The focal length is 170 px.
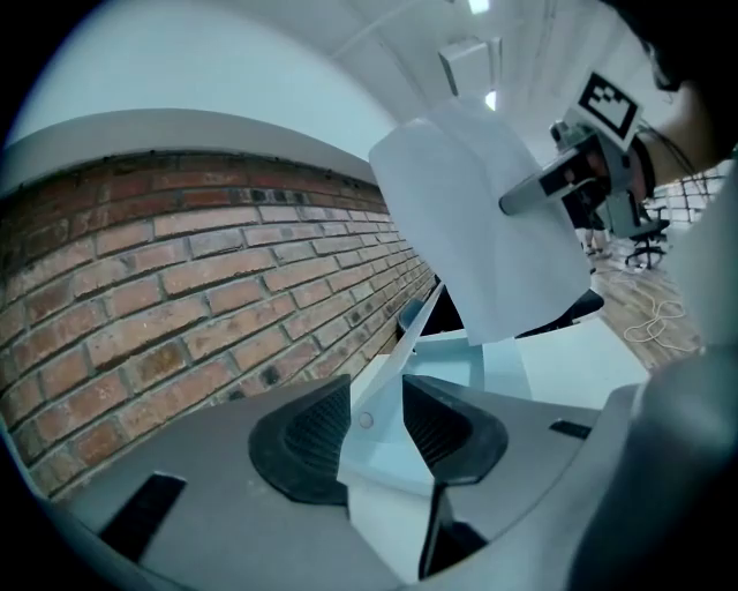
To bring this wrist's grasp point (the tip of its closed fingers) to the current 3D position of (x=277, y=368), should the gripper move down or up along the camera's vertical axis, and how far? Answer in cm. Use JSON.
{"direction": "down", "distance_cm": 10.1}

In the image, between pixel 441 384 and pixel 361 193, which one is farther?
pixel 361 193

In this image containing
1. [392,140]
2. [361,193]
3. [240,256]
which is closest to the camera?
[392,140]

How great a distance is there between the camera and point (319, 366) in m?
0.396

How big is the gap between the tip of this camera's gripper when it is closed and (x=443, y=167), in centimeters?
20.2

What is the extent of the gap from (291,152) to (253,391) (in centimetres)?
60.7

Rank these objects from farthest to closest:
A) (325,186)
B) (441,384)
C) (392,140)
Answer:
(325,186)
(392,140)
(441,384)

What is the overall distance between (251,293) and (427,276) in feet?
3.454

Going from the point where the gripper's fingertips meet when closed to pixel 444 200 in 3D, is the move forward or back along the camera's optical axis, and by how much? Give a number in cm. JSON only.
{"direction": "forward", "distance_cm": 5.5}

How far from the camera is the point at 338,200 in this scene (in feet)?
2.055

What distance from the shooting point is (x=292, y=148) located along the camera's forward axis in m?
0.378

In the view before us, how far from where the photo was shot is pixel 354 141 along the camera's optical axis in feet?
1.819

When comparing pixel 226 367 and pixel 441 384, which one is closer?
pixel 441 384

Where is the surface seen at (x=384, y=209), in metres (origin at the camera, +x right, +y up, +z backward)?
(0.072, 0.480, -0.925)

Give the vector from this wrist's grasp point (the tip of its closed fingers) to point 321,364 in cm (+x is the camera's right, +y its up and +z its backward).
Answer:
(-13.2, -11.8, -29.1)

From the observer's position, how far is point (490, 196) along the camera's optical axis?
154mm

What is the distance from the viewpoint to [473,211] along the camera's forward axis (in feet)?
0.533

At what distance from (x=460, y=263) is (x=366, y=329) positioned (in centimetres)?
41.8

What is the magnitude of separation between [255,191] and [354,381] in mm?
587

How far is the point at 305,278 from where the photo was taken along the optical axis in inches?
17.06

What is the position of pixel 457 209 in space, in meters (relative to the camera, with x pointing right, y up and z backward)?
(0.092, 0.091, -0.165)

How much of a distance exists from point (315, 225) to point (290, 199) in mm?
110

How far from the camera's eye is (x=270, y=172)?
408mm

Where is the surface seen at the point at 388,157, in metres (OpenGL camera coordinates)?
(0.017, 0.148, -0.159)

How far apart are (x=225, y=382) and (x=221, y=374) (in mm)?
16

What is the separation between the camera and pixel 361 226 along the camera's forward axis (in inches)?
27.53

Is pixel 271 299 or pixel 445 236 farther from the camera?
pixel 271 299
